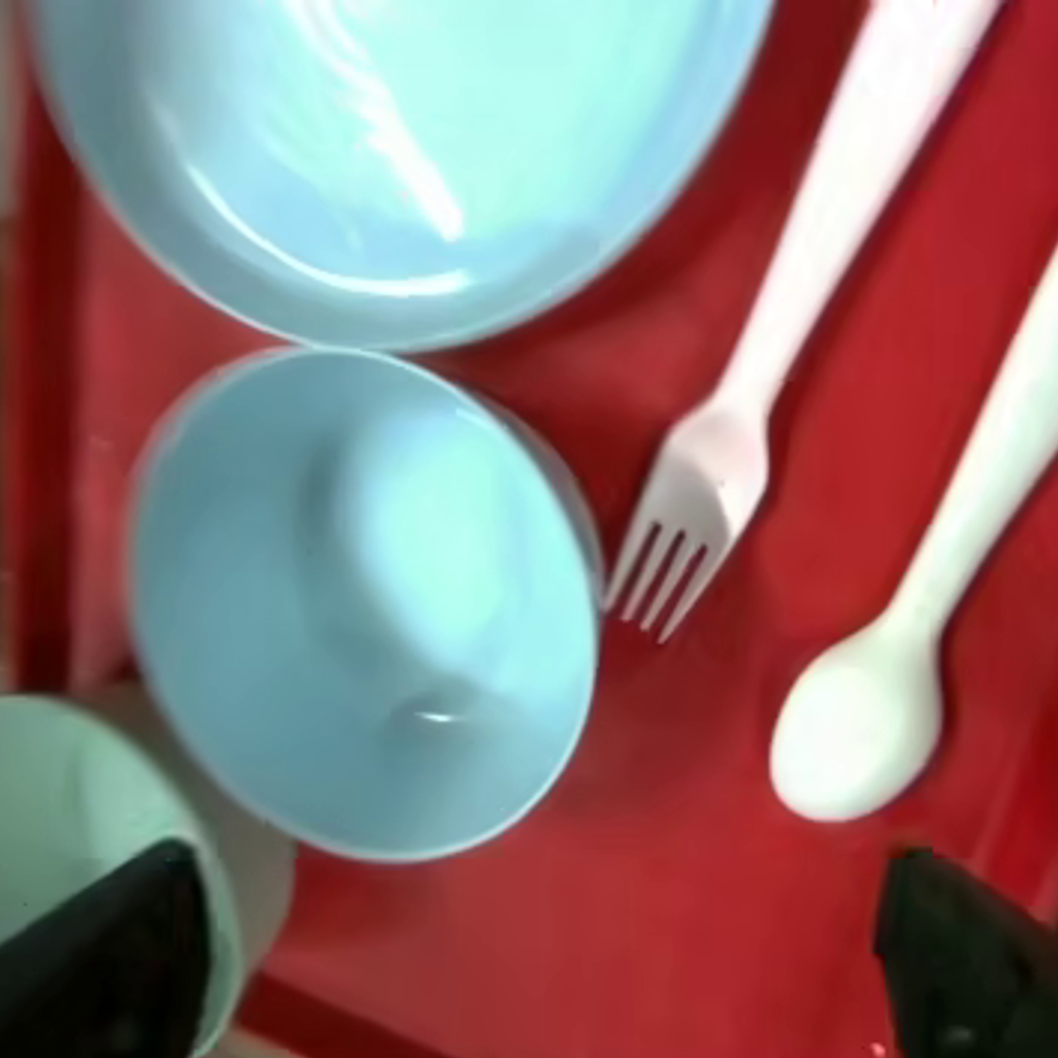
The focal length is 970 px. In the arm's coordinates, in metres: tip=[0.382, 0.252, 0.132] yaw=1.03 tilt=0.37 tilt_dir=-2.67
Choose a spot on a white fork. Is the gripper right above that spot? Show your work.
White fork: at (666, 549)
Where the gripper would land: (733, 549)
Error right in the picture ≈ -0.016 m
Error up in the picture ≈ -0.001 m
Picture right, in the arm's axes = (cos(yaw), sin(yaw)) = (cos(1.03), sin(1.03)) = (0.515, 0.857)
Picture up, in the arm's axes = (-sin(yaw), cos(yaw)) = (-0.857, 0.515)
Move = error right * picture right + error up * picture up = -0.016 * (0.515, 0.857) + (-0.001) * (-0.857, 0.515) = (-0.007, -0.014) m
Goal = tip + move = (0.382, 0.252) + (-0.007, -0.014) = (0.375, 0.238) m
Length of the move = sqrt((-0.007)^2 + (-0.014)^2) = 0.016 m
Lined up (within 0.02 m)? 0.016 < 0.02, so yes
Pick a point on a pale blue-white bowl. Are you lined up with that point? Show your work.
Pale blue-white bowl: at (382, 165)
Where the gripper would land: (733, 549)
Error right in the picture ≈ -0.090 m
Error up in the picture ≈ 0.087 m
Picture right, in the arm's axes = (cos(yaw), sin(yaw)) = (cos(1.03), sin(1.03)) = (0.515, 0.857)
Picture up, in the arm's axes = (-sin(yaw), cos(yaw)) = (-0.857, 0.515)
Move = error right * picture right + error up * picture up = -0.090 * (0.515, 0.857) + 0.087 * (-0.857, 0.515) = (-0.121, -0.032) m
Goal = tip + move = (0.382, 0.252) + (-0.121, -0.032) = (0.261, 0.220) m
Length of the move = sqrt((-0.121)^2 + (-0.032)^2) = 0.125 m
Lined up (within 0.02 m)? 0.125 >= 0.02, so no
